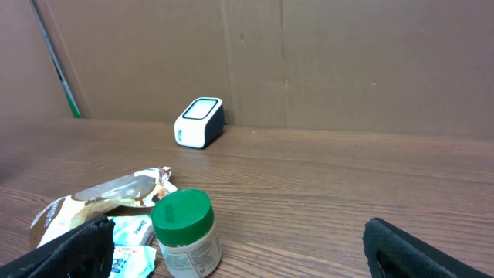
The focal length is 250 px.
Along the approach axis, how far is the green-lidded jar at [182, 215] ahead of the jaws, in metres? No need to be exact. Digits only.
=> 0.13
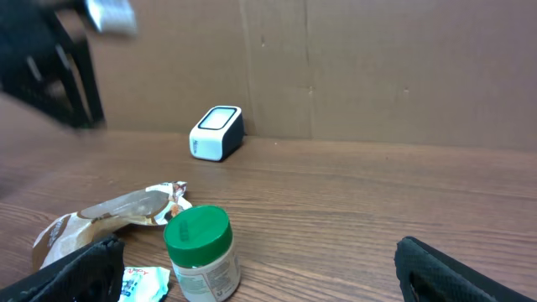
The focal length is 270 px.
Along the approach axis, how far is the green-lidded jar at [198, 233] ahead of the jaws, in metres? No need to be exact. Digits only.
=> 0.13
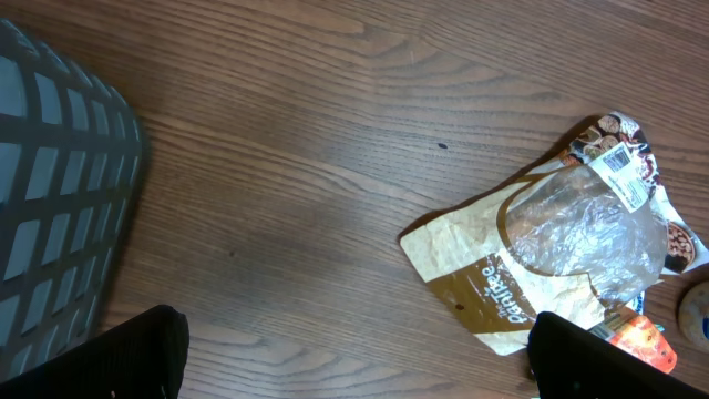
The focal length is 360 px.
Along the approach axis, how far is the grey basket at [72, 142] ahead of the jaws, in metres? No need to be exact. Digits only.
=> 0.10
